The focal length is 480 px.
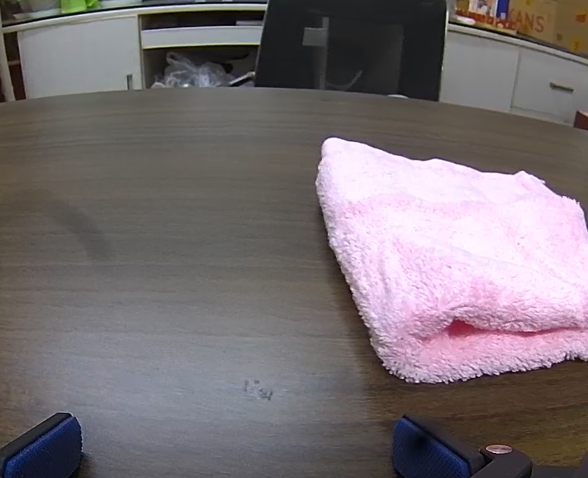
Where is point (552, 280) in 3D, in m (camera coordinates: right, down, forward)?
(0.114, 0.014, 0.189)

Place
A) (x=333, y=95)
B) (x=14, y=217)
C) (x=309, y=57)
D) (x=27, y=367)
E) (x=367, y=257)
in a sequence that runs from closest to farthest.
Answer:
(x=27, y=367) → (x=367, y=257) → (x=14, y=217) → (x=333, y=95) → (x=309, y=57)

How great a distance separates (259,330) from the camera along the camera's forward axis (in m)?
0.191

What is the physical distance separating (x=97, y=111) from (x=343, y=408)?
1.369 ft

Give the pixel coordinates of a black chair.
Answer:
(351,42)

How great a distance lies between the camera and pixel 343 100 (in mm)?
525

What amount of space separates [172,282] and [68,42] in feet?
4.765

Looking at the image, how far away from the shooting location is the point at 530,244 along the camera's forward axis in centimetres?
22.9

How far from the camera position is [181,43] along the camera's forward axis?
55.72 inches

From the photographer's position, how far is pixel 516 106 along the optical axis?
1.552 metres

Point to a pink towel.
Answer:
(473, 252)

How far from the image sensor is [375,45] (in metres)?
1.060

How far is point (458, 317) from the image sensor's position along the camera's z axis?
0.546 ft

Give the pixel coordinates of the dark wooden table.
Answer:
[99,258]

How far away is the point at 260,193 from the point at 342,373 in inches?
6.06

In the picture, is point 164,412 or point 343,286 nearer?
point 164,412

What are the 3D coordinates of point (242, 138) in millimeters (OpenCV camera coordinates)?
(-41, -83, 388)

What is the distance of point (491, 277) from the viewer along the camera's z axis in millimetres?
179

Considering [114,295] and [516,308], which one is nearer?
[516,308]

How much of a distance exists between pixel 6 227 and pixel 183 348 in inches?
6.18
